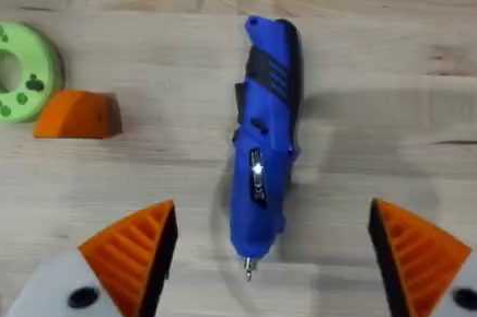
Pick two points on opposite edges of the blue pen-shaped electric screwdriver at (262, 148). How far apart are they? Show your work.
Actual size ≈ 5.4 cm
Edge pixels: (234, 147), (297, 150)
Apparent size = sqrt((297 - 234)^2 + (150 - 147)^2) = 63 px
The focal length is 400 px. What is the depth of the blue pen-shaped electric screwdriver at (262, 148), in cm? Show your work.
Depth = focal length * actual size / apparent size = 400 * 5.4 / 63 = 34.3 cm
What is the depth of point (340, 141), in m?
0.367
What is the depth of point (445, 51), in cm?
35.3
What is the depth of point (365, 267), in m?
0.380
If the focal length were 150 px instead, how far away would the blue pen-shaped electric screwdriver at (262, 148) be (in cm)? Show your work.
Depth = focal length * actual size / apparent size = 150 * 5.4 / 63 = 12.9 cm
